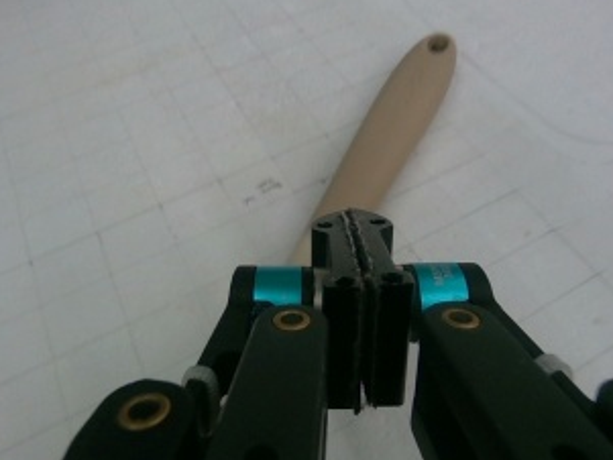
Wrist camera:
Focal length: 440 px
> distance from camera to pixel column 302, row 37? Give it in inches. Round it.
approximately 8 in
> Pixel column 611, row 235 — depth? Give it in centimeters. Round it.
approximately 15 cm
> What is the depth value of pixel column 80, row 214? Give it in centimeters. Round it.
approximately 16 cm
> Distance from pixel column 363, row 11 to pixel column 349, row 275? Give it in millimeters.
approximately 188 mm
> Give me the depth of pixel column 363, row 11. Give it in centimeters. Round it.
approximately 22 cm
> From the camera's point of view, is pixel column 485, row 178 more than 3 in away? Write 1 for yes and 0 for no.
1
